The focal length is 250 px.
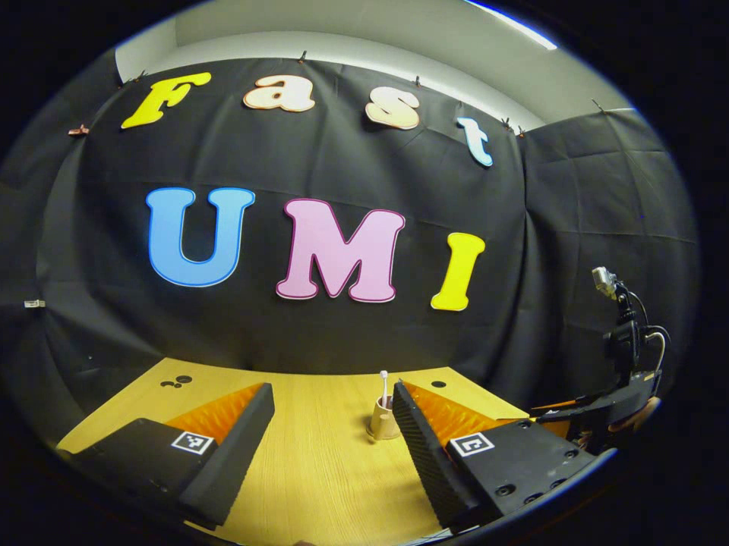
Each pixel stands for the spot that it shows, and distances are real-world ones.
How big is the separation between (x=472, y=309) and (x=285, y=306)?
24.77 inches

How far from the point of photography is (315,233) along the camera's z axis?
60.8 centimetres

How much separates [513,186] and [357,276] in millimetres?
764

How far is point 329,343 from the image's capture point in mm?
692

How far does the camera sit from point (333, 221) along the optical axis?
0.616 m

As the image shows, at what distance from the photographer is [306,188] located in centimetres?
58.6

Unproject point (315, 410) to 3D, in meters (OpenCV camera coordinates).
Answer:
(-0.116, 0.404, 0.525)

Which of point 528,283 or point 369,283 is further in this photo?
point 528,283

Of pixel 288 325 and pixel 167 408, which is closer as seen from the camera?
pixel 167 408

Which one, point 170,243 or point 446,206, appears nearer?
point 170,243

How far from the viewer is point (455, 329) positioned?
799 millimetres

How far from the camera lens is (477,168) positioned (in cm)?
73.6

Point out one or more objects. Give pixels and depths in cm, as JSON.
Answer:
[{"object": "cup", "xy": [383, 422], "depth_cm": 41.2}]

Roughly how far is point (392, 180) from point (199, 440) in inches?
28.25

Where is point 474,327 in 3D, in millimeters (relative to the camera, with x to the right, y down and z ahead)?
(417, 224, 824)

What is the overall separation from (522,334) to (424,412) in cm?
95.5

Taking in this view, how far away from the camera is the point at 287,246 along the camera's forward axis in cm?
59.6

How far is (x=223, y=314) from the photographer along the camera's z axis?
1.921ft
